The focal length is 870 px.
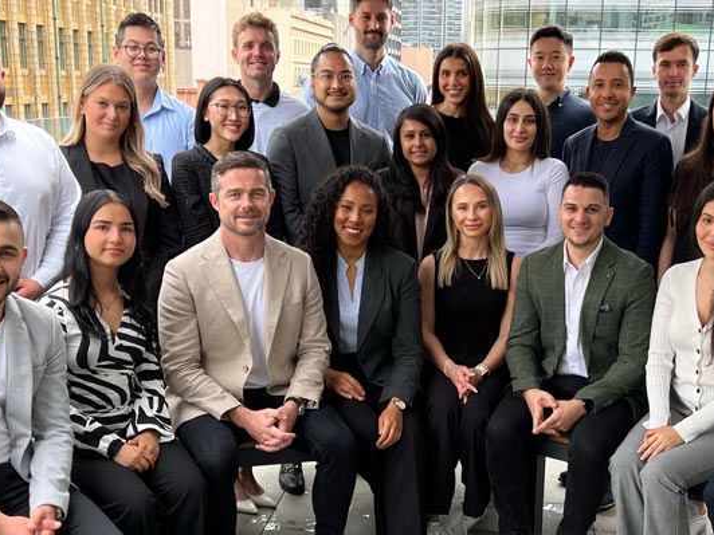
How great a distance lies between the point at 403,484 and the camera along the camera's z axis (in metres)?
3.15

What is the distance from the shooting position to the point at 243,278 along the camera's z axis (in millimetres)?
3224

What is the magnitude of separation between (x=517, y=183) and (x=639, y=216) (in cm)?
59

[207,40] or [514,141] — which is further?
[207,40]

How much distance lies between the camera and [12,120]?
128 inches

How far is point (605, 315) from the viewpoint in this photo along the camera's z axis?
3.23 metres

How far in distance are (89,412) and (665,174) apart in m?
2.60

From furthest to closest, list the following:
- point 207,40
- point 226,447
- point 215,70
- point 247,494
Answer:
point 207,40 → point 215,70 → point 247,494 → point 226,447

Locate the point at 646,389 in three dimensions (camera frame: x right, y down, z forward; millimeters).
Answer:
(1057, 447, 3142)

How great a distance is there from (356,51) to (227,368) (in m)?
2.32

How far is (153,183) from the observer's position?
3.49 metres

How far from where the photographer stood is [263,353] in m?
3.24

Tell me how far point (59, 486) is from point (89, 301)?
0.63 metres

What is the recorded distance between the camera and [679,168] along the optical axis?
3.70 meters

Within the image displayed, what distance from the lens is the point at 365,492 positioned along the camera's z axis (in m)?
3.81

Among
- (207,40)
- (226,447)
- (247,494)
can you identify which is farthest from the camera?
(207,40)

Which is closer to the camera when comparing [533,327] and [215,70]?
[533,327]

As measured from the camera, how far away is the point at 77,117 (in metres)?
3.50

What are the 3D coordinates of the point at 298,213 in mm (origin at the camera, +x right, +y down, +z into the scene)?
(-257, -238, 3881)

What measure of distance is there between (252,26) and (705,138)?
7.11 ft

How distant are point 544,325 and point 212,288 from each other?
1255 mm

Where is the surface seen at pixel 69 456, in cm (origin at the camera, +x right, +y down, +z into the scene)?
(-83, 55, 256)

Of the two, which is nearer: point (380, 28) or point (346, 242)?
point (346, 242)
